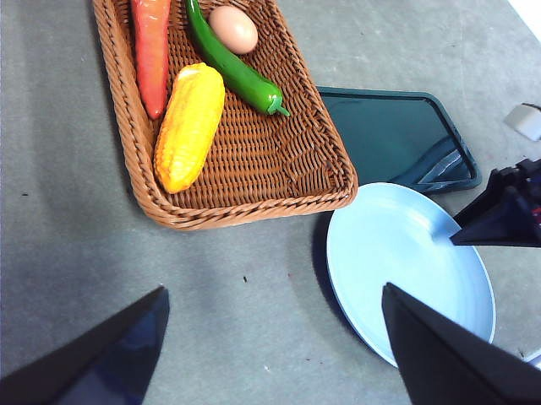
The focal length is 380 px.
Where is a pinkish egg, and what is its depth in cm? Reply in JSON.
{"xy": [232, 28], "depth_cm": 41.8}
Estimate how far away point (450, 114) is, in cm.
60.3
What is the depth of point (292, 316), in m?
0.336
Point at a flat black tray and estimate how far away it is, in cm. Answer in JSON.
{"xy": [390, 132], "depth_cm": 51.5}
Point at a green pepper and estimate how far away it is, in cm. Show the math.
Location: (236, 67)
Edges: (187, 16), (276, 112)
Size in the image = sqrt((276 - 187)^2 + (112 - 16)^2) = 131 px
Actual size ≈ 14.0 cm
Depth = focal length * actual size / size in the image = 380 * 14.0 / 131 = 40.6 cm
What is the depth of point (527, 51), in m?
0.870
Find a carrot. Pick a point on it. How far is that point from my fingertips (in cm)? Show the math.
Where the fingertips would meet: at (279, 295), depth ≈ 12.3 cm
Carrot: at (152, 50), depth ≈ 35.3 cm
Forward = object depth - fingertip depth = 35.3 - 12.3 = 23.0 cm
Right of the fingertips ≈ -11.4 cm
Down from the fingertips ≈ -17.0 cm
Distance = sqrt(forward^2 + right^2 + down^2) = sqrt(23.0^2 + (-11.4)^2 + (-17.0)^2) = 30.8 cm
